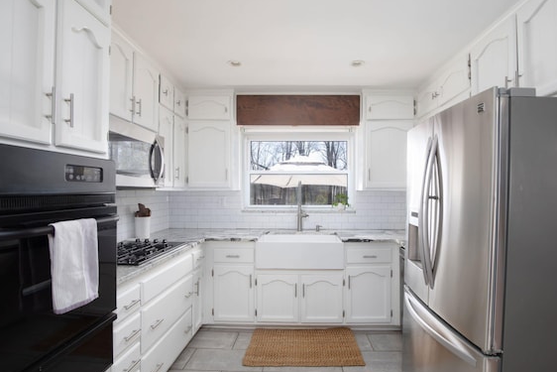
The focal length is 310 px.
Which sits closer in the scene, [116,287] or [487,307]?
[487,307]

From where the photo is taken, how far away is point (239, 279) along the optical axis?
2809 millimetres

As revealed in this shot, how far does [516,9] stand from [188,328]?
3.01m

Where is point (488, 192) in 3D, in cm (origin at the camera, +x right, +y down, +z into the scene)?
(80, 3, 115)

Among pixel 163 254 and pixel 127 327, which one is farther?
pixel 163 254

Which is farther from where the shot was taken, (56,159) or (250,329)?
(250,329)

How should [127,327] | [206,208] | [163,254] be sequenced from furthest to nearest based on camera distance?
[206,208] > [163,254] > [127,327]

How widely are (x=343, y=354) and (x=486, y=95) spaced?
2067mm

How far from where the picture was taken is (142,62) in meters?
2.28

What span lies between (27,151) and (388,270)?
262 cm

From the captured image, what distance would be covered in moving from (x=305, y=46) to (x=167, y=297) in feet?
6.43

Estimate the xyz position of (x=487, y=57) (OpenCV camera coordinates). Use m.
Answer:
(1.30, -0.80, 1.88)

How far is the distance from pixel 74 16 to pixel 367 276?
2615mm

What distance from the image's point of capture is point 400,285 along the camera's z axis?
2.70 meters

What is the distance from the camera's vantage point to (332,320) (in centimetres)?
273

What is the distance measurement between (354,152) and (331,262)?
4.42ft

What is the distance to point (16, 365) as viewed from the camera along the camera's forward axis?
93cm

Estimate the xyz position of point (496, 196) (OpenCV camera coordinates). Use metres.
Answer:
(0.82, 0.04, 1.13)

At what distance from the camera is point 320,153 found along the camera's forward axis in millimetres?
3595

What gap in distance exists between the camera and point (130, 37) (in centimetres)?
212

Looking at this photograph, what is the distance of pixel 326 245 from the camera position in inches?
108

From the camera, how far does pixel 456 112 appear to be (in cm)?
134

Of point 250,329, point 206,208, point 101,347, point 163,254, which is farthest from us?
point 206,208
